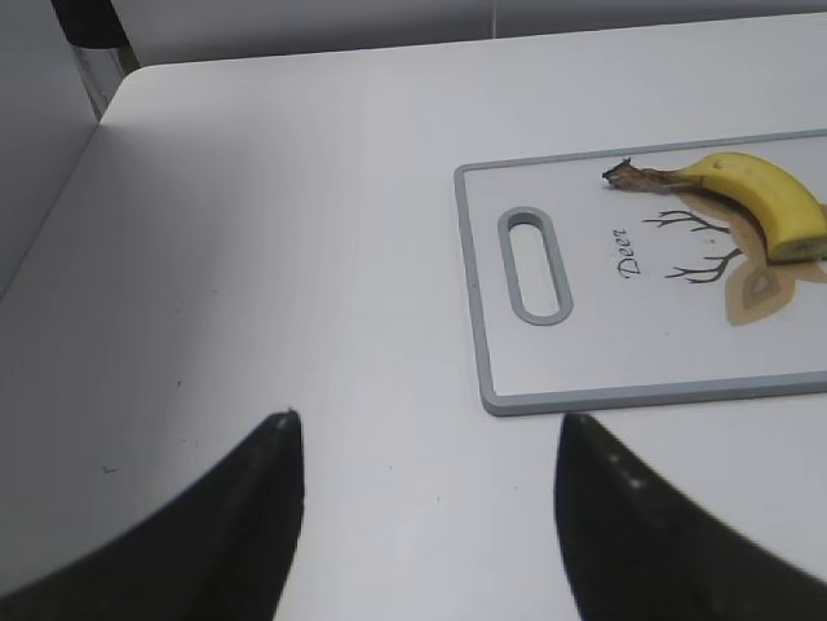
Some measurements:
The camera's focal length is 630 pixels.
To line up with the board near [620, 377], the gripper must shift right.
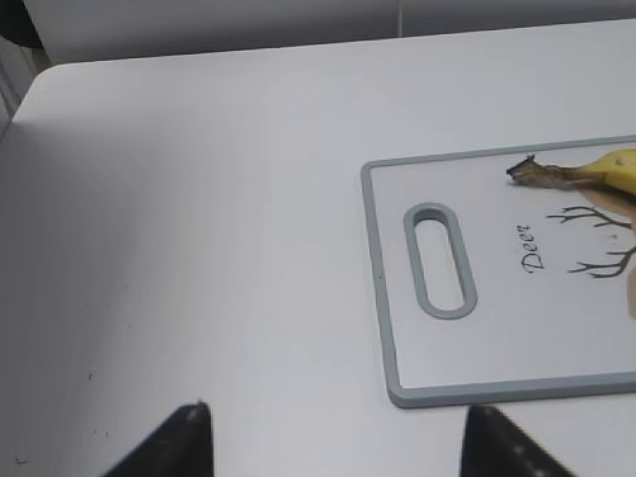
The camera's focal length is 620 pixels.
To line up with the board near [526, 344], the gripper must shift right.
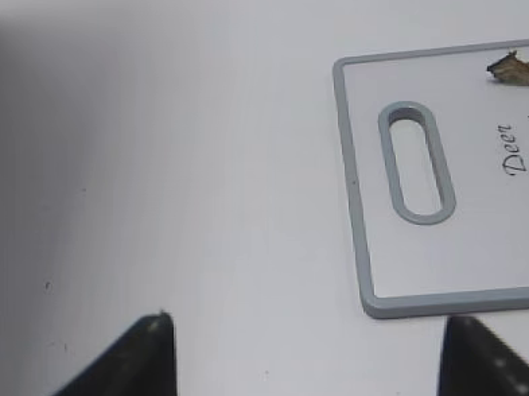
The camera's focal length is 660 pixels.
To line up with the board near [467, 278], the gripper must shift right.
